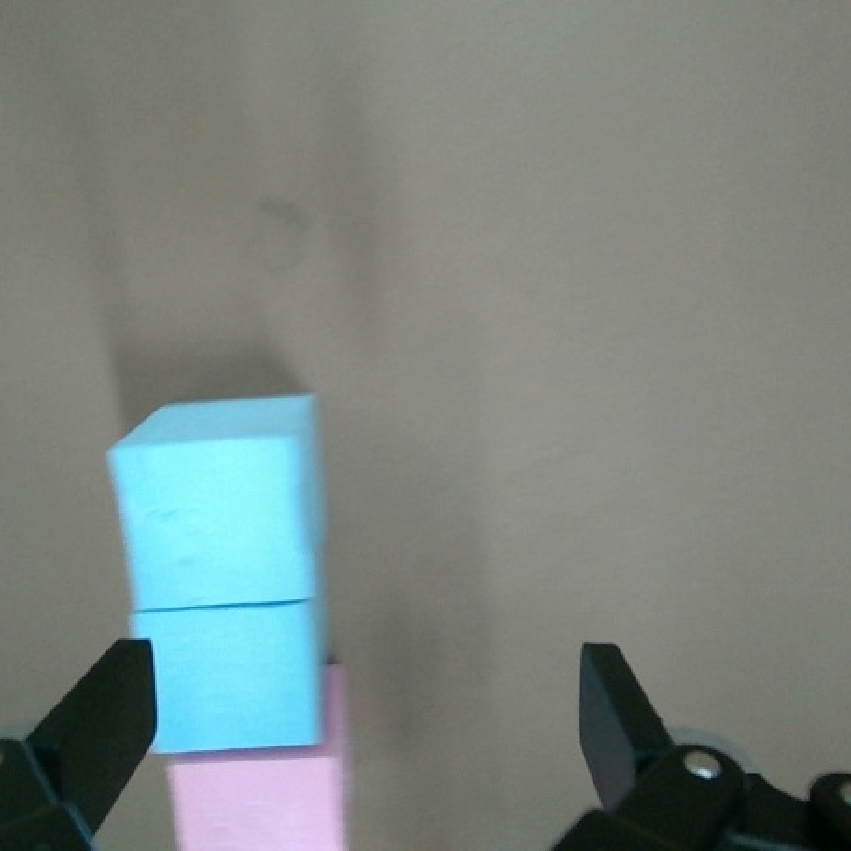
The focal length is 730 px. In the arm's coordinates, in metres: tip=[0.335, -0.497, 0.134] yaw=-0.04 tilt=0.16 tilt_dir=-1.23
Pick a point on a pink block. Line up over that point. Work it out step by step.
Pink block: at (277, 799)
Going straight down, the gripper lands at: (367, 481)
Error right in the image ≈ -0.037 m
Error up in the image ≈ -0.101 m
Image right, in the arm's axes = (cos(yaw), sin(yaw)) = (cos(-0.04), sin(-0.04)) = (0.999, -0.040)
Image up, in the arm's axes = (-sin(yaw), cos(yaw)) = (0.040, 0.999)
Move = error right × image right + error up × image up = -0.037 × (0.999, -0.040) + (-0.101) × (0.040, 0.999) = (-0.041, -0.099) m
Target = tip + move = (0.335, -0.497) + (-0.041, -0.099) = (0.294, -0.596) m
Distance to move = √((-0.041)² + (-0.099)²) = 0.107 m
Lined up before moving (within 0.02 m)? 0.107 ≥ 0.02, so no
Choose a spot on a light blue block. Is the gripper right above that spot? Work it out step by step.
Light blue block: at (217, 482)
Going straight down, the gripper lands at: (367, 481)
Error right in the image ≈ -0.048 m
Error up in the image ≈ 0.022 m
Image right, in the arm's axes = (cos(yaw), sin(yaw)) = (cos(-0.04), sin(-0.04)) = (0.999, -0.040)
Image up, in the arm's axes = (-sin(yaw), cos(yaw)) = (0.040, 0.999)
Move = error right × image right + error up × image up = -0.048 × (0.999, -0.040) + 0.022 × (0.040, 0.999) = (-0.047, 0.024) m
Target = tip + move = (0.335, -0.497) + (-0.047, 0.024) = (0.288, -0.473) m
Distance to move = √((-0.047)² + 0.024²) = 0.053 m
Lined up (within 0.02 m)? 0.053 ≥ 0.02, so no
